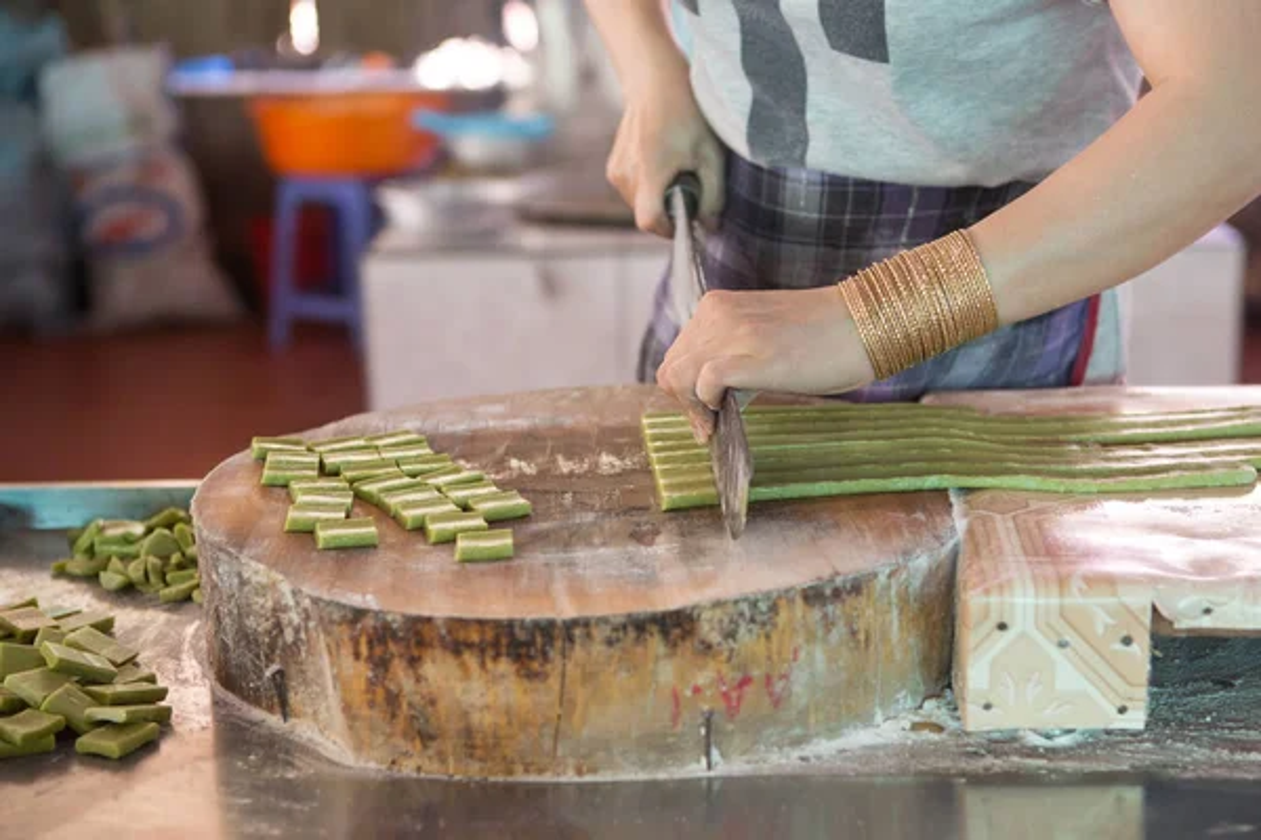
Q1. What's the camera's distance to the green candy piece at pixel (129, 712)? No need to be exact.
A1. 1.6 m

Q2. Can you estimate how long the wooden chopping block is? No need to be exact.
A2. 0.5 m

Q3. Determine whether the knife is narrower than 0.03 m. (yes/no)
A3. No

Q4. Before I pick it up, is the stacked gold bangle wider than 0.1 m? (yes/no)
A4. No

